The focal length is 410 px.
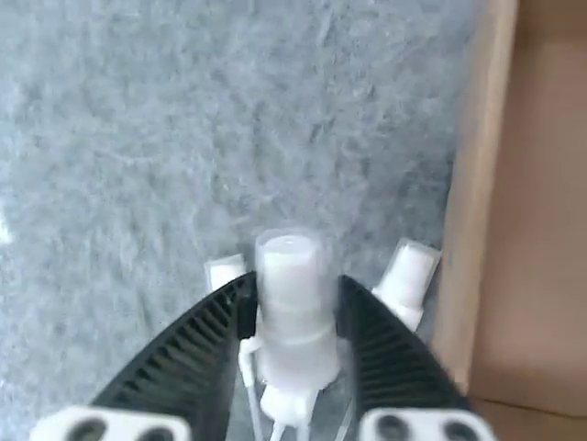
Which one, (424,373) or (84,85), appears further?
(84,85)

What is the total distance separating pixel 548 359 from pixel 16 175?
28.5 cm

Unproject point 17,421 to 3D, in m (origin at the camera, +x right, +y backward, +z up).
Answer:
(-0.157, -0.227, -0.111)

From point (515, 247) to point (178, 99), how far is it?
174 millimetres

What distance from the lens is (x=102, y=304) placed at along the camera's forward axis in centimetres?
21.9

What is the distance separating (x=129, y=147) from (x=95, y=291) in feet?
0.258

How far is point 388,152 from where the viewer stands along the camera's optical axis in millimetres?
190

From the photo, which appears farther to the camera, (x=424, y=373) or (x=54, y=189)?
(x=54, y=189)

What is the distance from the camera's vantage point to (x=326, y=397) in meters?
0.197

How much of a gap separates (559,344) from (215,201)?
6.59 inches

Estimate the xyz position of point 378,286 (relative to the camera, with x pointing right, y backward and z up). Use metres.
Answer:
(0.036, -0.191, -0.030)

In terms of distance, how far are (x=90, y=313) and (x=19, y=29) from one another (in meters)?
0.167

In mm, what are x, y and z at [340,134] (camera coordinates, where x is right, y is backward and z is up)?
(19, -195, 41)

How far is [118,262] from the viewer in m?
0.219

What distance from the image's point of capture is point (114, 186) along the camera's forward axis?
0.725ft

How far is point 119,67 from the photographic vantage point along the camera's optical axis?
0.219m

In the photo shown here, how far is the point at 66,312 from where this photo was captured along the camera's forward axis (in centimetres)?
22.3

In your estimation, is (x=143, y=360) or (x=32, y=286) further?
(x=32, y=286)

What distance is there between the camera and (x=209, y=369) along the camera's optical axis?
9.3cm

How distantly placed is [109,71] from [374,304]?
0.625 ft

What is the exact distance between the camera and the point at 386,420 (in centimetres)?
7.5
